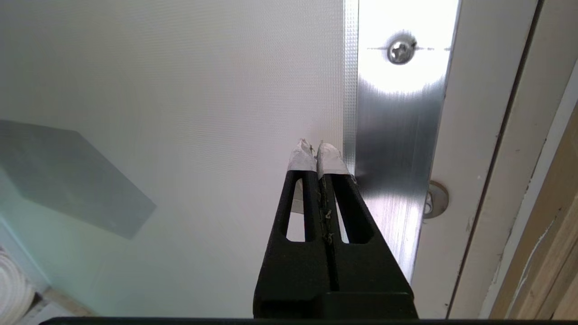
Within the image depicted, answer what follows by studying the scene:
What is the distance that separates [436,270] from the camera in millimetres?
355

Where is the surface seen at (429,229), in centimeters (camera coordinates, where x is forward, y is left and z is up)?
(32.6, -15.7, -7.6)

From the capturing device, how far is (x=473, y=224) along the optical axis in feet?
1.04

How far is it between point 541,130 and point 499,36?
3.76 inches

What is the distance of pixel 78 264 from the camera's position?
45.3 cm

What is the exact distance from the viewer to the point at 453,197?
300mm

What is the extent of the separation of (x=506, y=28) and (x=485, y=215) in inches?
7.33

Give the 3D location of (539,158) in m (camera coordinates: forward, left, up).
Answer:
(0.264, -0.230, 0.004)

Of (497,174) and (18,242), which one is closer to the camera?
(497,174)

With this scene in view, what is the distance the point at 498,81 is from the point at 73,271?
24.89 inches

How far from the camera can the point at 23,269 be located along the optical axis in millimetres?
493

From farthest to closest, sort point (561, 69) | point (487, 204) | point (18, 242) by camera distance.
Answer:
1. point (18, 242)
2. point (487, 204)
3. point (561, 69)

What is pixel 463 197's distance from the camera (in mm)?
298

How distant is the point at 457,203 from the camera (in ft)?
0.99

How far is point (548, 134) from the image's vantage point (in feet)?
0.82

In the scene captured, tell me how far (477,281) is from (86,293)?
612 millimetres

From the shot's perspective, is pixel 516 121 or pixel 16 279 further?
pixel 16 279
